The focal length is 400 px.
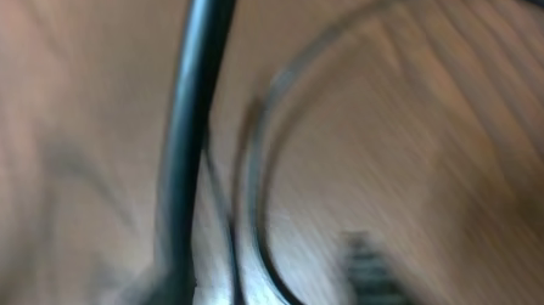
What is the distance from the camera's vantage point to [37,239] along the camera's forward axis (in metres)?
0.267

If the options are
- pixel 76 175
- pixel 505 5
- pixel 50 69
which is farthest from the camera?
pixel 50 69

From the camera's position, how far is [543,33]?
0.197 m

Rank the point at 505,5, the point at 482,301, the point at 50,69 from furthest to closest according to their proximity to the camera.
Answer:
the point at 50,69
the point at 505,5
the point at 482,301

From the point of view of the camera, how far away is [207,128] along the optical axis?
0.244 metres

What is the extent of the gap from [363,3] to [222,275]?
0.177 meters

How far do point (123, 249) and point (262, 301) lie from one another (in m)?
0.094

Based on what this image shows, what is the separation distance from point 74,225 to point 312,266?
0.523 ft

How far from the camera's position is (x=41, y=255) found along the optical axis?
26.4cm

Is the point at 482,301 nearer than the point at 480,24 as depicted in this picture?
Yes

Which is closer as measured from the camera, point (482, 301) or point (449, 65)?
point (482, 301)

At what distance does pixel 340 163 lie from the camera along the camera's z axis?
216 millimetres

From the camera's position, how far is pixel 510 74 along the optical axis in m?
0.199

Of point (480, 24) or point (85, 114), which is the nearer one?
point (480, 24)

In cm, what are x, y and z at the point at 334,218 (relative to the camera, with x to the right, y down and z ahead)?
(3.3, 3.5, 21.1)

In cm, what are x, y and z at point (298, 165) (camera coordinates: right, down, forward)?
(1.5, 0.7, 22.2)

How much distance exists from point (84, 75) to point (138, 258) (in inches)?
5.43

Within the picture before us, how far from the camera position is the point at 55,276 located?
25.7 cm

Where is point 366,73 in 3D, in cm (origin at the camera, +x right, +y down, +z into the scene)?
(5.3, -4.4, 22.1)

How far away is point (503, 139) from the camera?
19.4 cm

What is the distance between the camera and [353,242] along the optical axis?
8.12 inches

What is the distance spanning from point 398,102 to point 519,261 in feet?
0.307

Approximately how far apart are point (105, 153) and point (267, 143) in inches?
4.49
